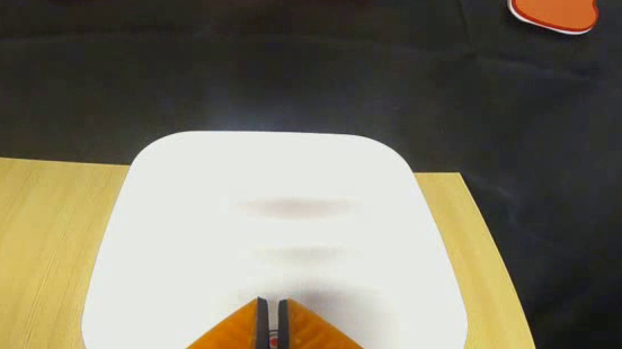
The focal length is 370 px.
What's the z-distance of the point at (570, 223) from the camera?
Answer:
0.583 m
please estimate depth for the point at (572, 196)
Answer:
0.562 m
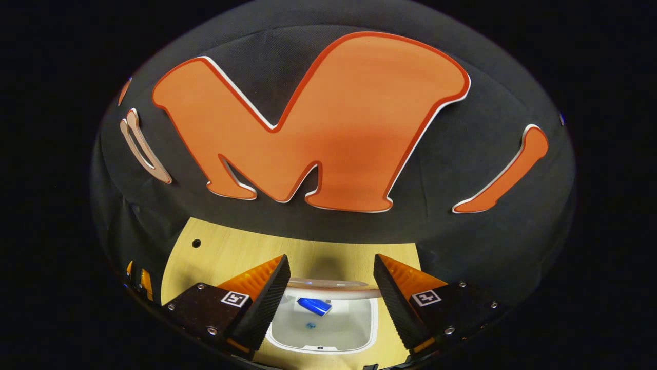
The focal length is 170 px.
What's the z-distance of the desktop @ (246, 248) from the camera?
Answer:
0.544 m
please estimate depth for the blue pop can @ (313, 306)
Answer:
0.366 m
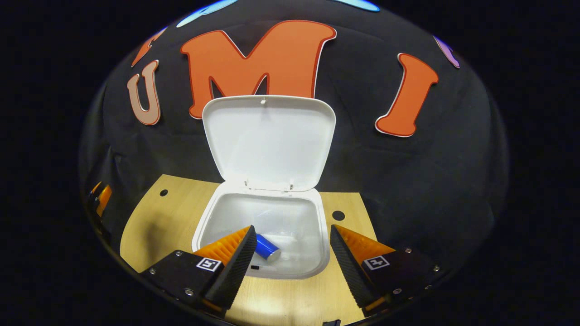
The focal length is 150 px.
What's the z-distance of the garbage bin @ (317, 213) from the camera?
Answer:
0.248 m
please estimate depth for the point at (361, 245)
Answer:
0.091 m
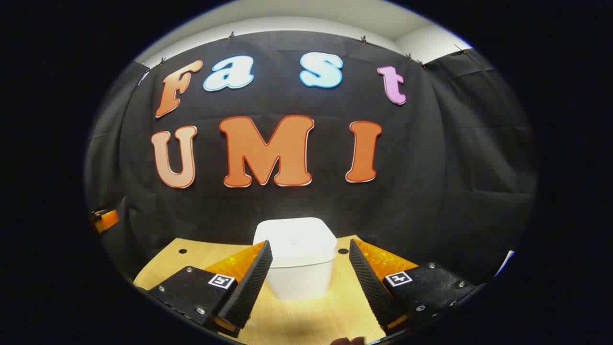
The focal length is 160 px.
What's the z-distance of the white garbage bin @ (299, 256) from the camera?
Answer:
0.272 m
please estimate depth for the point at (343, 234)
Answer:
0.745 m
